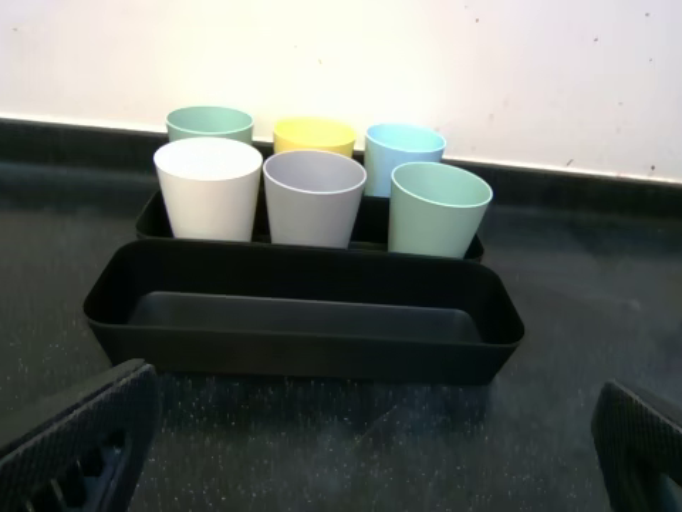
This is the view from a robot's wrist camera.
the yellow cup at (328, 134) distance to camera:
42.5cm
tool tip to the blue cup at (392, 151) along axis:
32.5cm
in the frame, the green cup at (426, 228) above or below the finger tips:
above
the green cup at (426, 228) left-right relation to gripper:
right
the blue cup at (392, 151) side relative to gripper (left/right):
right
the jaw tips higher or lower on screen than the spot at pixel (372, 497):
higher
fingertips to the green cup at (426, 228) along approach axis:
23.6cm
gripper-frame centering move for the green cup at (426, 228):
right 3.8cm; down 5.4cm
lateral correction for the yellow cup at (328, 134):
left
